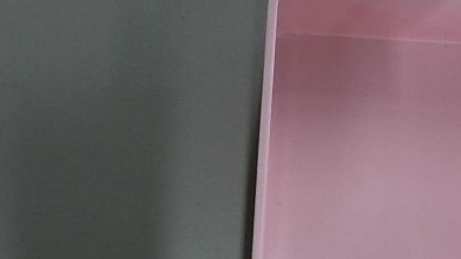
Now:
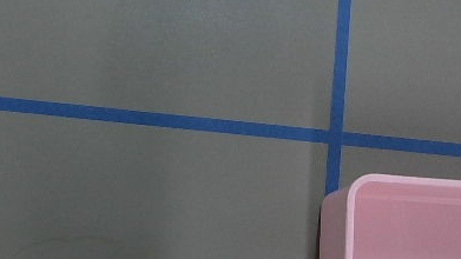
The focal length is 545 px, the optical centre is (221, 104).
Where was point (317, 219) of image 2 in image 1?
[264, 61]
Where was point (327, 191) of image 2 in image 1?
hidden
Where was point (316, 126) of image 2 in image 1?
out of view
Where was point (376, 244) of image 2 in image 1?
[333, 88]
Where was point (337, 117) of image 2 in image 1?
out of view
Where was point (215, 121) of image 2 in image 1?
out of view
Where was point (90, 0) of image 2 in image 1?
out of view
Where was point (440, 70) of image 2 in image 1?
out of view
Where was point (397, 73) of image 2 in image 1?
out of view
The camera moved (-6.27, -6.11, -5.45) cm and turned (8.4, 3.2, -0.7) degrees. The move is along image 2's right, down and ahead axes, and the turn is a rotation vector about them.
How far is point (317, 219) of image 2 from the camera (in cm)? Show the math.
In image 1: (264, 61)
Lens distortion: small
With the camera's turn undone = (264, 61) rotated by (-8.4, -3.2, 0.7) degrees = (233, 141)
Shift in x = 233 − 317 = -84 px
Pixels from centre = 233 − 221 = 12 px
Depth = (focal length × move right − pixels from centre × move ahead) ÷ shift = (545 × (-6.27) − 12 × (-5.45)) ÷ (-84) = (-3417.15 − (-65.4)) ÷ (-84) = -3351.75 ÷ (-84) = 39.9 cm
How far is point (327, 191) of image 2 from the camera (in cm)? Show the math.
In image 1: hidden, so can't triangulate
Depth by eye ≈ 40.5 cm
